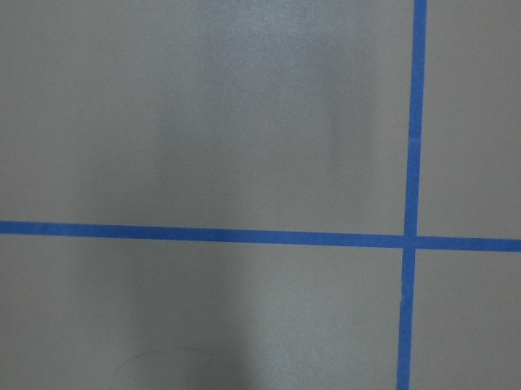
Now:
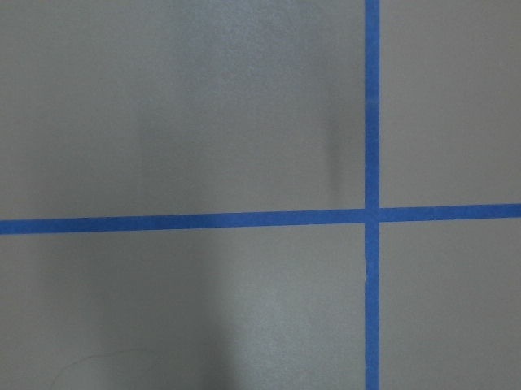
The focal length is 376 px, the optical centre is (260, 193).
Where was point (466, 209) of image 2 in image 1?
[494, 241]
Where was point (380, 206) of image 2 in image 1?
[418, 234]
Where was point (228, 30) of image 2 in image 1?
[292, 73]
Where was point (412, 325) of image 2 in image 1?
[441, 344]
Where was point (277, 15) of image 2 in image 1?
[335, 63]
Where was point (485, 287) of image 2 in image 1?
[510, 314]
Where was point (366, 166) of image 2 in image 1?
[407, 197]
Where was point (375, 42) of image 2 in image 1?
[420, 90]
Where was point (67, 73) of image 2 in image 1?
[152, 102]
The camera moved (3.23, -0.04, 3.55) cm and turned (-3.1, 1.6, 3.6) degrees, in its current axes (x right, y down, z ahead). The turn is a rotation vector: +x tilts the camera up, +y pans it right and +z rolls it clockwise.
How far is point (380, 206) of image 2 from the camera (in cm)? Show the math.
Same point in image 1: (418, 234)
Lens distortion: small
Corrected for the turn = (418, 234) rotated by (3.1, -1.6, -3.6) degrees = (407, 204)
Disparity in x = 407 - 380 = 27 px
Pixels from centre = 407 - 260 = 147 px
Depth = (focal length * move right - pixels from centre * move ahead) / disparity = (376 * 3.23 - 147 * 3.55) / 27 = (1214.48 - 521.85) / 27 = 692.63 / 27 = 25.7 cm
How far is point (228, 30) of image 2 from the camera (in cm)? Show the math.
Same point in image 1: (292, 73)
Lens distortion: small
Corrected for the turn = (292, 73) rotated by (3.1, -1.6, -3.6) degrees = (274, 49)
Disparity in x = 274 - 228 = 46 px
Pixels from centre = 274 - 260 = 14 px
Depth = (focal length * move right - pixels from centre * move ahead) / disparity = (376 * 3.23 - 14 * 3.55) / 46 = (1214.48 - 49.7) / 46 = 1164.78 / 46 = 25.3 cm
